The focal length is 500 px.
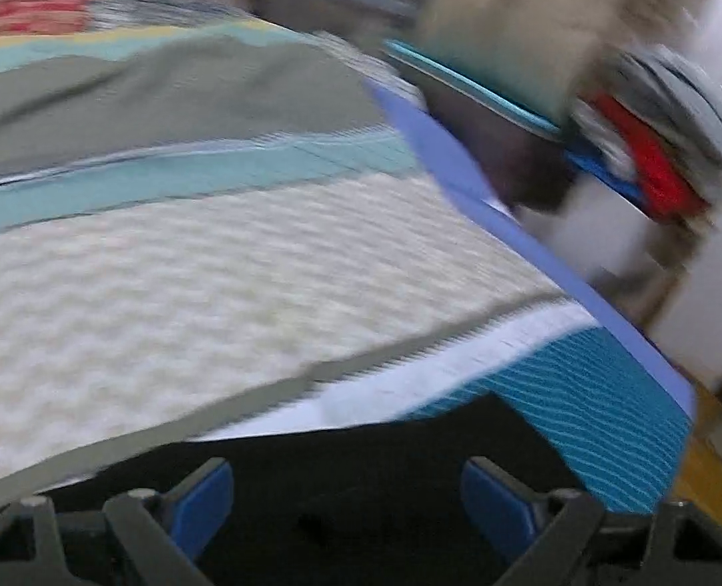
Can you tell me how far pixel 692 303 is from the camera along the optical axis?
134.4cm

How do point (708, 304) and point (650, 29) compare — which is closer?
point (650, 29)

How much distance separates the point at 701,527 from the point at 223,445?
24.6 cm

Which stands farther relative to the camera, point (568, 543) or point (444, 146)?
point (444, 146)

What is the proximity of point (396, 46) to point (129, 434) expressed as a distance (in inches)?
29.88

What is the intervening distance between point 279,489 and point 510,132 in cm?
62.1

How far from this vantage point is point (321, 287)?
41.8 centimetres

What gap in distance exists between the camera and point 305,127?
62.0 centimetres

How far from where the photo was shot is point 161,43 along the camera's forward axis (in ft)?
1.900

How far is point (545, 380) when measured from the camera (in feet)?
1.361

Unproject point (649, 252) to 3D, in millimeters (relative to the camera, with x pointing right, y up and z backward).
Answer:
(423, 71, -645)

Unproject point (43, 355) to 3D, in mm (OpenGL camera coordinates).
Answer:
(-208, -35, -277)

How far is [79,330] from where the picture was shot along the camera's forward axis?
0.974ft

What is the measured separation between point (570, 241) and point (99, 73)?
672 millimetres

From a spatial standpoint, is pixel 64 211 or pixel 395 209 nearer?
pixel 64 211

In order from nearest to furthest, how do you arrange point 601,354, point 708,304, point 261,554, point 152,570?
point 152,570, point 261,554, point 601,354, point 708,304

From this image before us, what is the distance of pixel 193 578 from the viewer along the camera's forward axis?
0.205 ft

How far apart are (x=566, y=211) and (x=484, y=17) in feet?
1.059

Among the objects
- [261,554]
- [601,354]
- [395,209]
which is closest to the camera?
[261,554]

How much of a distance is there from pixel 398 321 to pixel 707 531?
1.151 feet

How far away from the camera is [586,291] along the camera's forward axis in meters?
0.584

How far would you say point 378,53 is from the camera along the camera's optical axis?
34.11 inches

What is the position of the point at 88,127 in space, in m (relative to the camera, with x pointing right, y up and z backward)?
(-0.293, 0.189, -0.464)
